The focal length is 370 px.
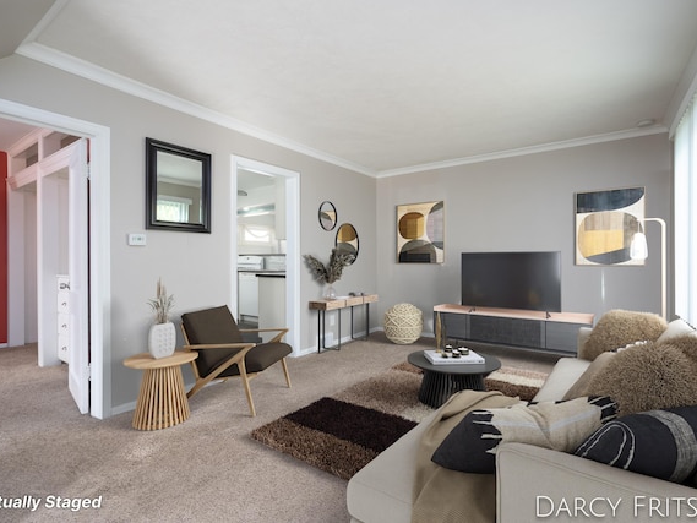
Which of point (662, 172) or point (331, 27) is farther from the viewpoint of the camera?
point (662, 172)

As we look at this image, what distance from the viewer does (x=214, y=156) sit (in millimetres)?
3637

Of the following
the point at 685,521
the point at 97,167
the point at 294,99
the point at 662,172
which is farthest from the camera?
the point at 662,172

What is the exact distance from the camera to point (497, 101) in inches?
132

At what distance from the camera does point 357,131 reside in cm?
417

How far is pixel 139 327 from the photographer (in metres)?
3.04

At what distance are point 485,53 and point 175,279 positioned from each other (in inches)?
120

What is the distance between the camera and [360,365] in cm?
415

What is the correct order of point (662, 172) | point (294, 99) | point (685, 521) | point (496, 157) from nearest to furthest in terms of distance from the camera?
point (685, 521), point (294, 99), point (662, 172), point (496, 157)

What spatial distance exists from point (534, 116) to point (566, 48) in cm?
130

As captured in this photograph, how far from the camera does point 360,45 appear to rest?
247 cm

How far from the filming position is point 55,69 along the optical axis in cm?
258

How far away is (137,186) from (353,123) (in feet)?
7.05

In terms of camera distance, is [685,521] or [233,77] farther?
[233,77]

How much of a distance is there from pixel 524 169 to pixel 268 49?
12.1 ft

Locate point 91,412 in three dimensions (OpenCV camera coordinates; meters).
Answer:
(-1.98, 1.16, 2.88)

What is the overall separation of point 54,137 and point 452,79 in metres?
3.96

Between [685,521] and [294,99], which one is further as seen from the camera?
[294,99]

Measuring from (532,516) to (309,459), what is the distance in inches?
57.9

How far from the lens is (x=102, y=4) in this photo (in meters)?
2.05

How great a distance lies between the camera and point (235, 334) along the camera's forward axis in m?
3.35

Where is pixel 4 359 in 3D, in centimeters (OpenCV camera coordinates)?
(-404, 115, 440)

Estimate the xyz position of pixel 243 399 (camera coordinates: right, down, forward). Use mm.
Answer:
(-902, 1189, 3177)
